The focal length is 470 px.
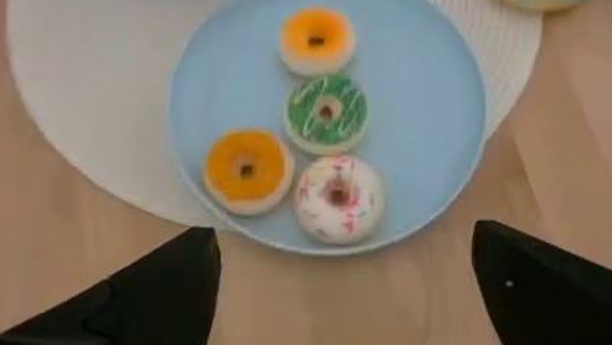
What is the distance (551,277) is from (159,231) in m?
0.226

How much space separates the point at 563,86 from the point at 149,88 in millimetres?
258

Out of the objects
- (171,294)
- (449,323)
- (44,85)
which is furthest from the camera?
(44,85)

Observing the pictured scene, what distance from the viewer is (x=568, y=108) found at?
0.286 meters

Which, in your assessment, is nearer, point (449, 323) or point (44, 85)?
point (449, 323)

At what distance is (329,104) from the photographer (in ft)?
0.884

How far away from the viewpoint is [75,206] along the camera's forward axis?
0.898 ft

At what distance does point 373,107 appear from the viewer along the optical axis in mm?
284

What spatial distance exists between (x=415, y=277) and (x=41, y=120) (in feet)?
0.798

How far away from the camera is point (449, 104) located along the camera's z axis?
0.279 m

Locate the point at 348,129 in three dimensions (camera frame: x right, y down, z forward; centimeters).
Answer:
(2.3, -2.4, 26.3)

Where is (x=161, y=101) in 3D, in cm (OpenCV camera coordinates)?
(-9.0, -4.4, 29.3)

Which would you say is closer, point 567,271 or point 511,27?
point 567,271

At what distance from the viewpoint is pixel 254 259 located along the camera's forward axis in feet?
0.853

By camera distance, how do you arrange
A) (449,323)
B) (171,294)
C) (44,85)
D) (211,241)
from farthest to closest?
(44,85)
(449,323)
(211,241)
(171,294)

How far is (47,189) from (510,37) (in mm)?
303

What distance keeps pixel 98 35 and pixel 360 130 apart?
188mm

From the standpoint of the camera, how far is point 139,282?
73 mm

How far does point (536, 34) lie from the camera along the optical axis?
0.303 m

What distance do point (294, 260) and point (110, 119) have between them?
0.144 meters

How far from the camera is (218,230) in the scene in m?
0.264

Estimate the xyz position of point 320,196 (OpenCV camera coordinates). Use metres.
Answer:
(0.008, 0.013, 0.250)

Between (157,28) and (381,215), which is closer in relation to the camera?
(381,215)
